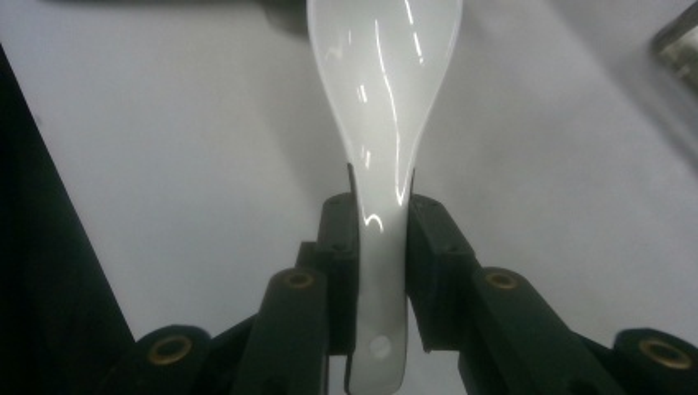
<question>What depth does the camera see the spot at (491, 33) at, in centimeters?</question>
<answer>16.7</answer>
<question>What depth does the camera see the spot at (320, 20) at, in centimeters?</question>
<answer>7.5</answer>
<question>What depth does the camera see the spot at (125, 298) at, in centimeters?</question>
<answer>15.1</answer>
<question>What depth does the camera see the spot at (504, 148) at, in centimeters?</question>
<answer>15.7</answer>
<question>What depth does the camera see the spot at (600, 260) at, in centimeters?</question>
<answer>14.7</answer>
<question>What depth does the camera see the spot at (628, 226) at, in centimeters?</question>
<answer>14.9</answer>
